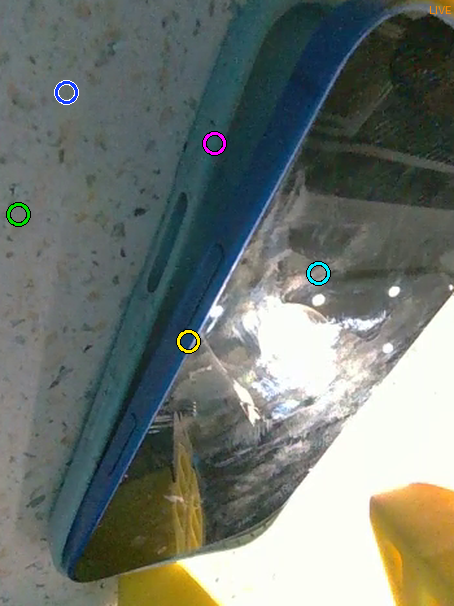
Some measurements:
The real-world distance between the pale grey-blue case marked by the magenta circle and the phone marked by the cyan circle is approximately 3.1 centimeters.
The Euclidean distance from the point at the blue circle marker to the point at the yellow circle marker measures 4.8 centimeters.
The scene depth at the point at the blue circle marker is 8.4 centimeters.
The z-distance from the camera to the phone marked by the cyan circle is 9.4 centimeters.
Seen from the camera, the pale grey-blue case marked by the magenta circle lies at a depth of 9.3 centimeters.
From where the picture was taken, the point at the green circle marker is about 9.1 centimeters away.
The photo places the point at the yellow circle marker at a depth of 9.2 centimeters.
